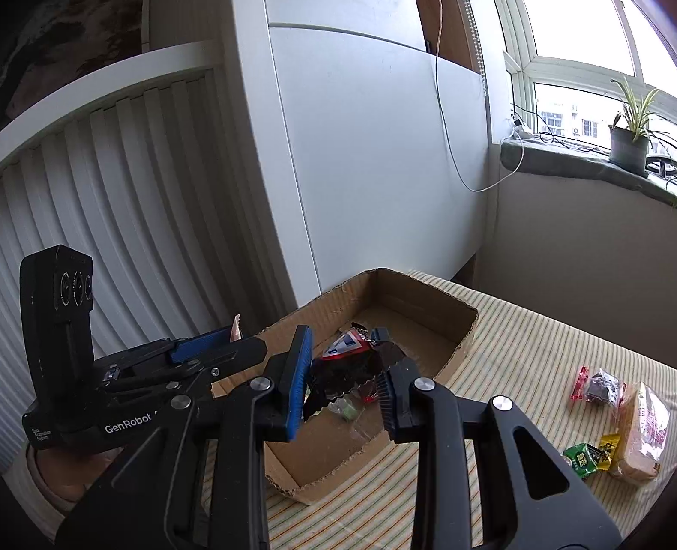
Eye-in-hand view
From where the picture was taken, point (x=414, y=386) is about 2.9 inches away.
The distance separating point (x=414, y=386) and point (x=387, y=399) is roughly 0.4 inches.
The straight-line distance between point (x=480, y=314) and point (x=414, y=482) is 9.4 inches.
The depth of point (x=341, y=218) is 12.4 inches.
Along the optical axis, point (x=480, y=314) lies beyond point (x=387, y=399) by 9.9 inches.
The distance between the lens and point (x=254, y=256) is 13.8 inches.
